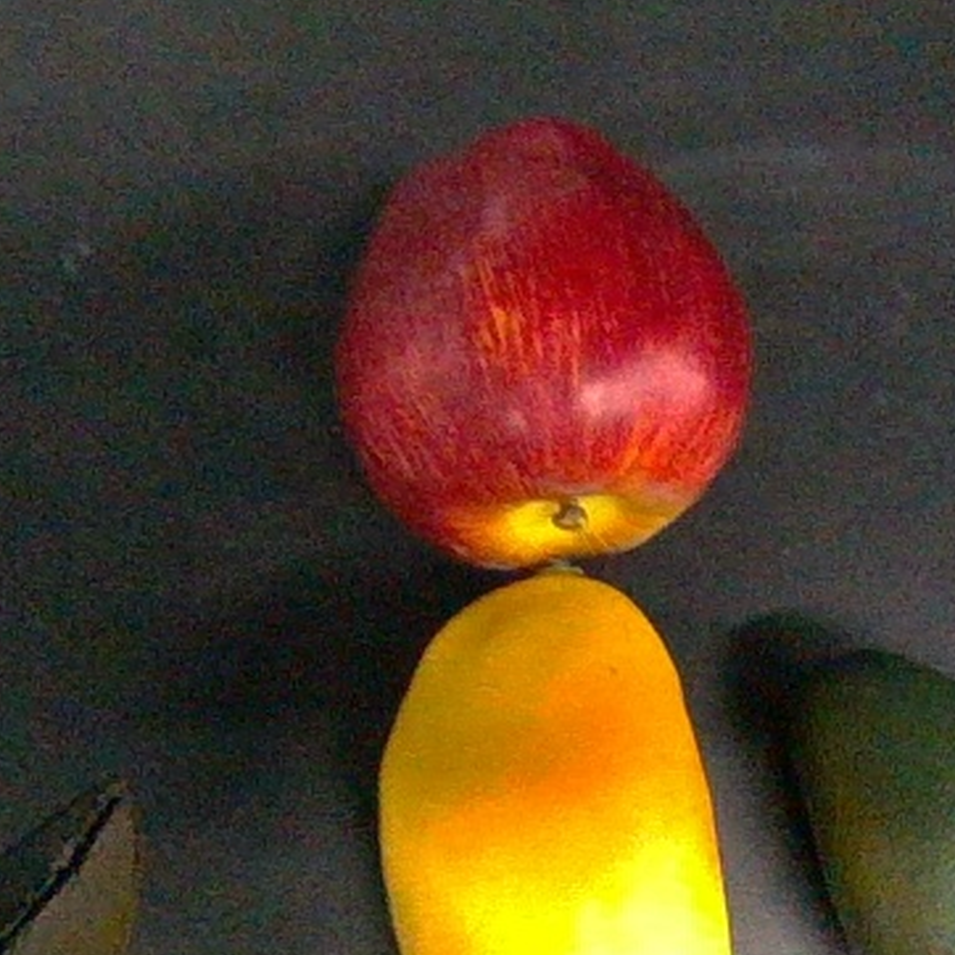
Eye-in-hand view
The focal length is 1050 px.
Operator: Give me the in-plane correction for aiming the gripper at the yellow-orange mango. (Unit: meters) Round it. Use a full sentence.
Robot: To point right at the yellow-orange mango, I need to shift 0.01m right and 0.06m down.
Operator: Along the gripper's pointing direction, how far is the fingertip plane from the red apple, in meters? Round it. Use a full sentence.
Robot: The remaining forward travel before the fingers are even with the red apple is 0.09m.
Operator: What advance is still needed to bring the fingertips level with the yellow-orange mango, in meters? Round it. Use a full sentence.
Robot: Ignoring sideways offset, the yellow-orange mango is ahead of the fingertips along the approach axis by 0.04m.
